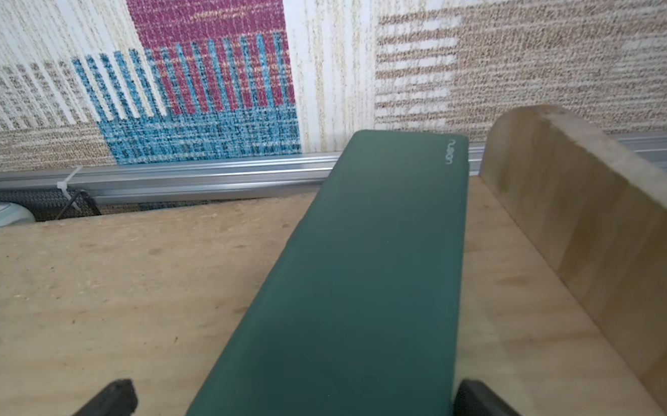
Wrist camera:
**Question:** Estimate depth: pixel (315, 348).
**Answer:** Close to 11.1 cm.

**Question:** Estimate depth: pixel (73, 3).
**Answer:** Close to 26.7 cm.

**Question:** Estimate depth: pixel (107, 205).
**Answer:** Close to 35.9 cm.

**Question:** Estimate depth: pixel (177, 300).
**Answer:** Close to 15.8 cm.

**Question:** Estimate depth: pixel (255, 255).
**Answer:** Close to 18.0 cm.

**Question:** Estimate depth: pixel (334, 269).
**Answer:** Close to 13.7 cm.

